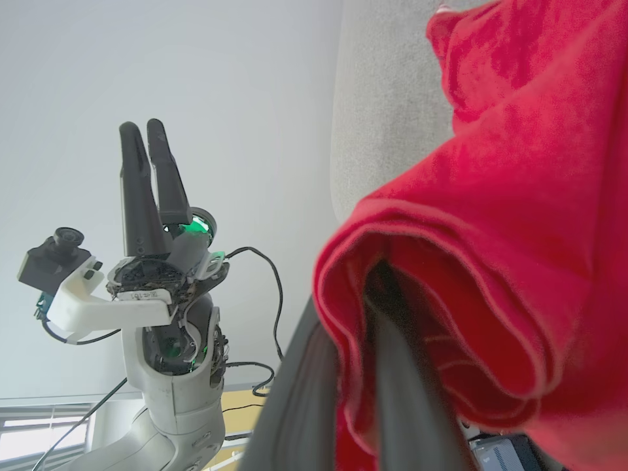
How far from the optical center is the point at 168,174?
28.1 cm

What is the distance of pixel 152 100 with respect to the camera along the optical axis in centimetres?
59.9

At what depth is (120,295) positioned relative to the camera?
23.0 cm

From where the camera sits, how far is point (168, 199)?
280 millimetres

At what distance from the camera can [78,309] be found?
0.739 ft

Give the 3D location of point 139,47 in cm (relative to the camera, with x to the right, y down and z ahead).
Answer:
(-29.4, -31.8, 56.5)

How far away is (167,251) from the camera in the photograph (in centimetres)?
23.9

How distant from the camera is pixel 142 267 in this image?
0.756 feet

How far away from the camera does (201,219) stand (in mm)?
313

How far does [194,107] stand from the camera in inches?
23.86
